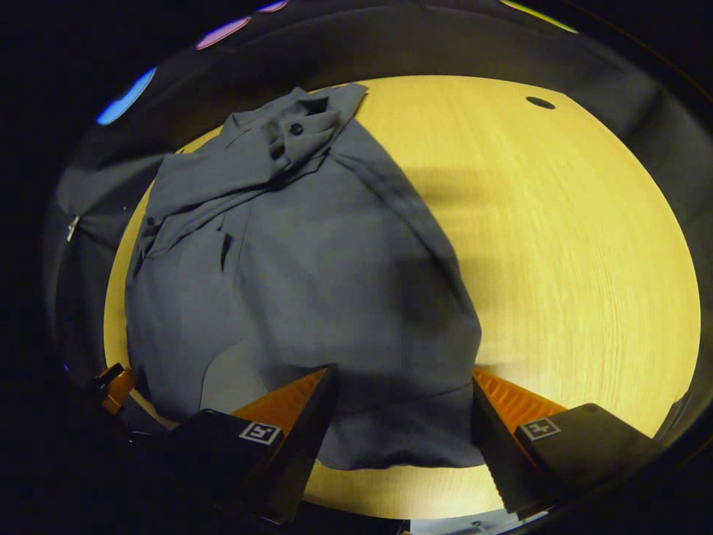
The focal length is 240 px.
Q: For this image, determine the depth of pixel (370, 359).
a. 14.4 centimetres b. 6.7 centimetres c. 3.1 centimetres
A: a
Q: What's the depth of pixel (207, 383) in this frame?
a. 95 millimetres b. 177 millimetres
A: b
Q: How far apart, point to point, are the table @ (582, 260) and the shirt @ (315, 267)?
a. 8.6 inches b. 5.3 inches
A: a
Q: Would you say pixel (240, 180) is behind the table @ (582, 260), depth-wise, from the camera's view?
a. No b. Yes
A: b
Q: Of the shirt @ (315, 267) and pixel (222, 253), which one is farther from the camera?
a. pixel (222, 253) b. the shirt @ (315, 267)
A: a
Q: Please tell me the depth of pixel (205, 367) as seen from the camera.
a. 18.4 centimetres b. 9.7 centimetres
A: a
